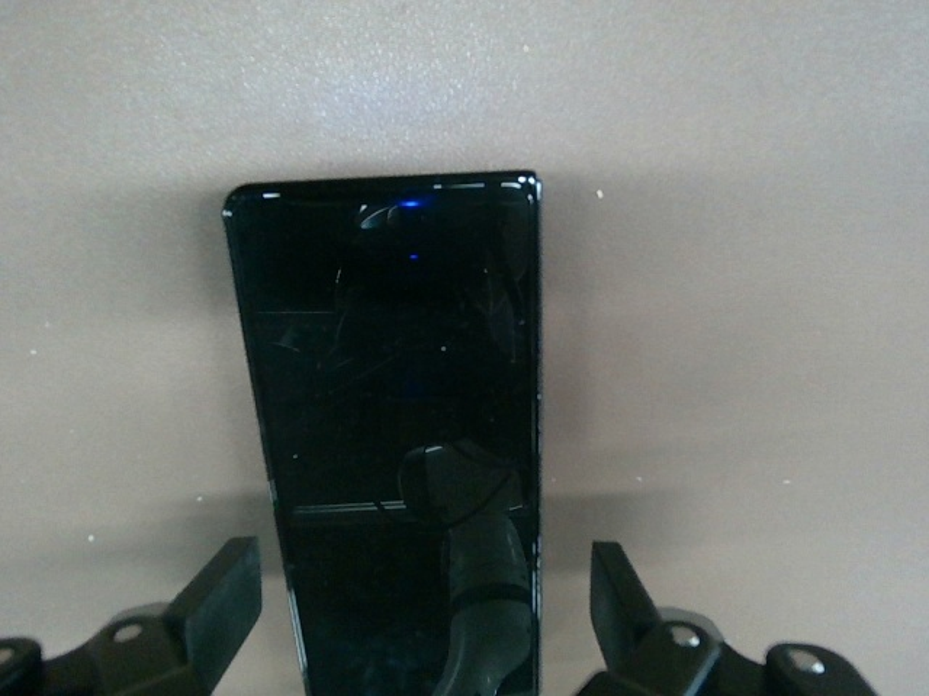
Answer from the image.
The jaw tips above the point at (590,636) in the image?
Yes.
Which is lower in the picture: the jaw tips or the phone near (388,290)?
In the picture, the jaw tips appear lower than the phone near (388,290).
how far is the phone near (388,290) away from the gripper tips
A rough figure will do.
The fingertips are 8cm from the phone near (388,290).
